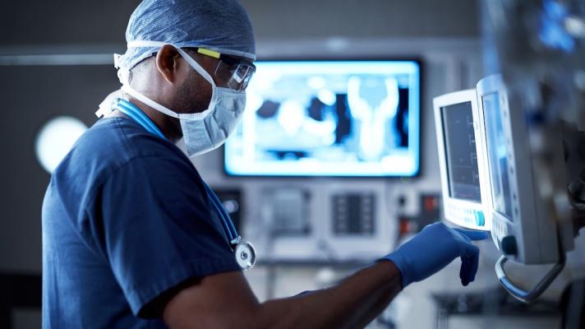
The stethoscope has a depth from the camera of 1.5 meters.
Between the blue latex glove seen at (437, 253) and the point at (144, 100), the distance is 0.6 meters.
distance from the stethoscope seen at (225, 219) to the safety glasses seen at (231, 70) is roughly 0.3 meters
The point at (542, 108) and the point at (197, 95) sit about 0.6 meters from each other.
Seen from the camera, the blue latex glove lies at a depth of 1.5 meters.
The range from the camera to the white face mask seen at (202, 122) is 1.6 meters.
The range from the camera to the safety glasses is 1.6 meters.
